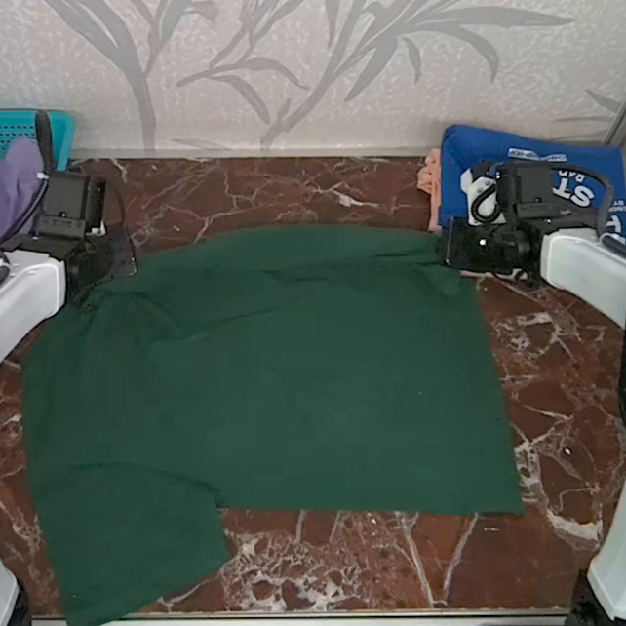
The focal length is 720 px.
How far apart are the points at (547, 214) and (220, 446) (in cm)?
48.9
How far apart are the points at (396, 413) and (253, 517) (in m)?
0.23
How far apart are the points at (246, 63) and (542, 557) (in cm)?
79.2
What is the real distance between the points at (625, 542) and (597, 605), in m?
0.09
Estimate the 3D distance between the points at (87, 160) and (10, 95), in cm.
16.5
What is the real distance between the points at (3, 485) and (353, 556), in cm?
43.0
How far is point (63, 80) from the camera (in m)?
1.17
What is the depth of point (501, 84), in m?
1.19
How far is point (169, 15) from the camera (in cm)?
108.3
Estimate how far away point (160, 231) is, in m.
1.15
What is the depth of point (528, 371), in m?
0.98
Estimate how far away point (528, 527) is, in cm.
85.0
